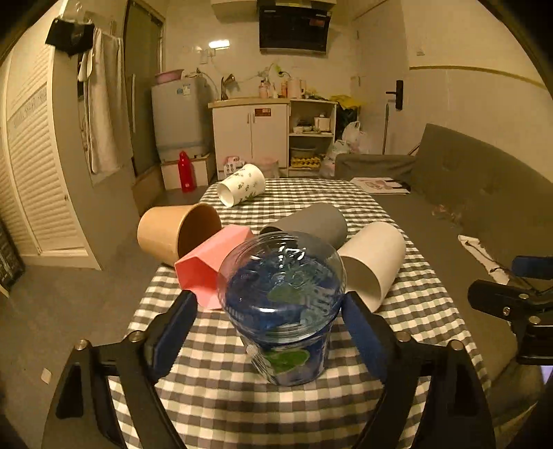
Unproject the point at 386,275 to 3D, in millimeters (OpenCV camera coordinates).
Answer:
(110, 36, 174)

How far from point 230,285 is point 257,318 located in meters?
0.03

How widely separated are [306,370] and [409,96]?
69.52 inches

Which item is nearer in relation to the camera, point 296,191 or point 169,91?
point 296,191

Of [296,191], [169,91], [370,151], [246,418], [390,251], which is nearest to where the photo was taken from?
[246,418]

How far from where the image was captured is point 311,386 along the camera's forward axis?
5.50 inches

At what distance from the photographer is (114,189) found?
43.40 inches

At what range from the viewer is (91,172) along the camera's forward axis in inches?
33.54

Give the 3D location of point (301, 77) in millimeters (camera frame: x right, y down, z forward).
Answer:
(352, -1735, 1836)

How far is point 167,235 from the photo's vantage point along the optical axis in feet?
0.70

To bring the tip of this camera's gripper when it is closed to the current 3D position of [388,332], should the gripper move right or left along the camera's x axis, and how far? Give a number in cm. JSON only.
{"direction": "right", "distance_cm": 4.9}

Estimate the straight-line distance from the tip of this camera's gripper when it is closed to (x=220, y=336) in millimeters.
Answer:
93

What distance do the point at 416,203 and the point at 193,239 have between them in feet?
3.54

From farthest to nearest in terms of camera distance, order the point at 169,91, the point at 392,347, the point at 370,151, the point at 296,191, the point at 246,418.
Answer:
the point at 370,151, the point at 169,91, the point at 296,191, the point at 246,418, the point at 392,347

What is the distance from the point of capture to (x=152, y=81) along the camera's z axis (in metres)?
1.44

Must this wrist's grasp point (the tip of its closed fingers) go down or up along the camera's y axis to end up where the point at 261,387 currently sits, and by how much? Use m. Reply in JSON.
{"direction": "down", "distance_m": 0.088}

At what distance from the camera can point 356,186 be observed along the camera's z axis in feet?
1.68

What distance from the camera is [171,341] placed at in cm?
7.6

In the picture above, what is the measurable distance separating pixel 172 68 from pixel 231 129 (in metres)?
1.16

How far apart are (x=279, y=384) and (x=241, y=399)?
0.112 feet

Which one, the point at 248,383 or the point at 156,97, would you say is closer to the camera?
the point at 248,383

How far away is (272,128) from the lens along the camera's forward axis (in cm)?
180.3

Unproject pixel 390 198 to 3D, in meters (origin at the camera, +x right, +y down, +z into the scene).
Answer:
(0.608, -0.192, 0.935)

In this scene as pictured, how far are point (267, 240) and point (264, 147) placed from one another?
1964 mm

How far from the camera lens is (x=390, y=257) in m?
0.19

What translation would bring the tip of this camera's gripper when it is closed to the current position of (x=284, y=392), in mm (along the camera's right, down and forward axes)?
(12, 90, 6)
